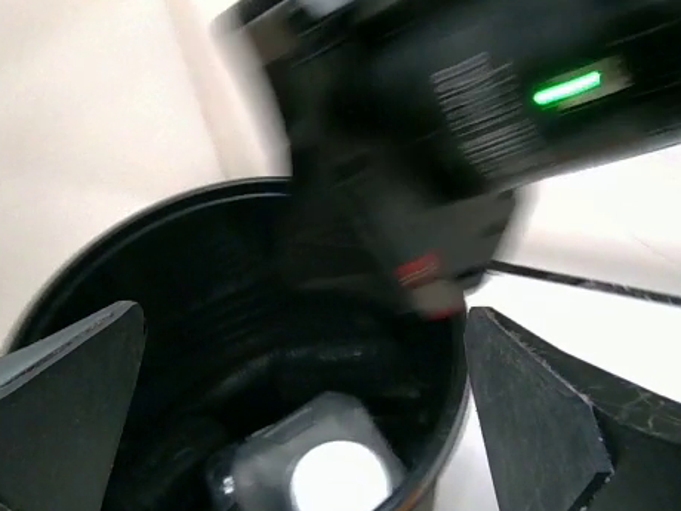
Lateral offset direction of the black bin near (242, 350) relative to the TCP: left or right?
Left

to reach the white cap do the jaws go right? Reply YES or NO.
YES

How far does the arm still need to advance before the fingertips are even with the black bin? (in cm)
14.7cm

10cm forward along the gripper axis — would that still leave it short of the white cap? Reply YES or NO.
NO

